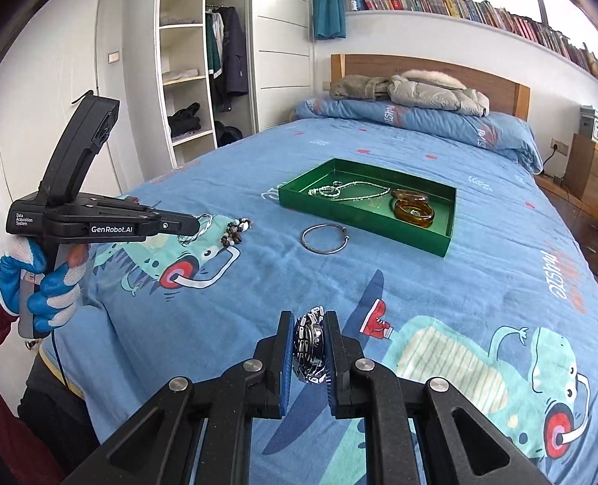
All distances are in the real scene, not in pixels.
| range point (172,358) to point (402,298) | 27.5 cm |
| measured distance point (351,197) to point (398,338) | 30.6 cm |
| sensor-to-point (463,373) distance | 17.4 cm |
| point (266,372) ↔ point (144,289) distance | 33.2 cm |
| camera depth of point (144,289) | 31.2 cm |
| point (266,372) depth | 7.0 cm |
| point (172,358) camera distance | 22.6 cm |
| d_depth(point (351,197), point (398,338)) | 24.2 cm |
